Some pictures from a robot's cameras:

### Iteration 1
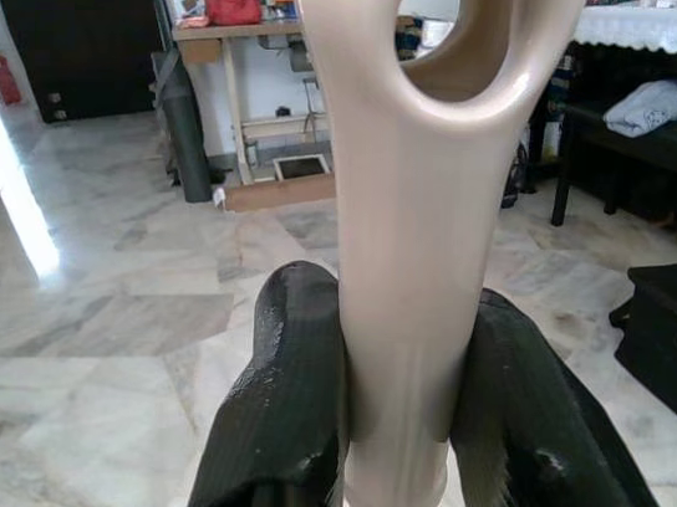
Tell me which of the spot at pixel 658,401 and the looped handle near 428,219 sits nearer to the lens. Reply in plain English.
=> Comparing the spot at pixel 658,401 with the looped handle near 428,219, the nearer to the camera is the looped handle near 428,219.

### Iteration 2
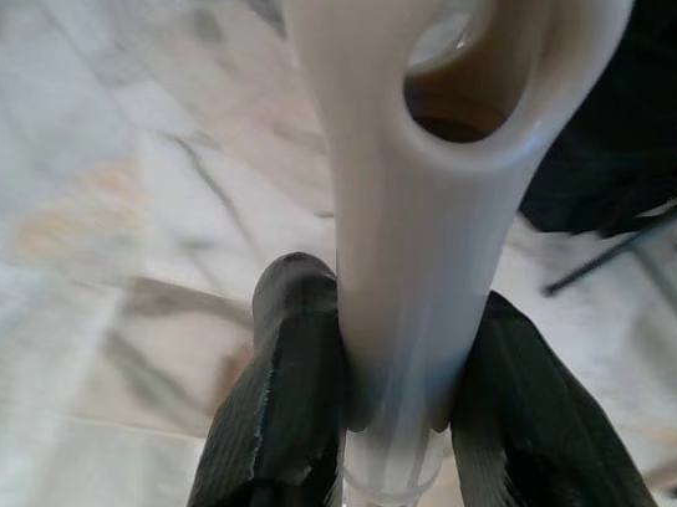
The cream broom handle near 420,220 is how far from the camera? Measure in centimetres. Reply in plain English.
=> In this image, the depth of the cream broom handle near 420,220 is roughly 5.7 centimeters.
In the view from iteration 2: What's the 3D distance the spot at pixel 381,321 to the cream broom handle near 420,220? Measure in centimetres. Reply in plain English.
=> The distance separating the spot at pixel 381,321 and the cream broom handle near 420,220 is roughly 1.6 centimeters.
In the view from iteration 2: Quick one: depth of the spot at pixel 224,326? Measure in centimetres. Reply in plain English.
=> Seen from the camera, the spot at pixel 224,326 lies at a depth of 85.1 centimeters.
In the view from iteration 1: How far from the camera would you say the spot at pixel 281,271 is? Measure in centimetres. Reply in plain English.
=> The depth of the spot at pixel 281,271 is 10.7 centimeters.
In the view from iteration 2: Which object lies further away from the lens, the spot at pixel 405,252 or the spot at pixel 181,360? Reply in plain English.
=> Looking at the spot at pixel 405,252 and the spot at pixel 181,360, the one further back is the spot at pixel 181,360.
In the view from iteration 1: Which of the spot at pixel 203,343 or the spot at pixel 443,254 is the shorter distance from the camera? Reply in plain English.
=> Weighing the spot at pixel 203,343 against the spot at pixel 443,254 for camera distance, the nearer is the spot at pixel 443,254.
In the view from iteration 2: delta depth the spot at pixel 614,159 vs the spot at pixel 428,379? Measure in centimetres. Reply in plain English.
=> The range offset of the spot at pixel 614,159 beyond the spot at pixel 428,379 is 79.5 centimeters.
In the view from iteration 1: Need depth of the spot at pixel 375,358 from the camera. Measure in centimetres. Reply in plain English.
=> In camera coordinates, the spot at pixel 375,358 has a depth of 7.5 centimeters.
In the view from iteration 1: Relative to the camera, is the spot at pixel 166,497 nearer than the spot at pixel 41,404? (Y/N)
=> Y
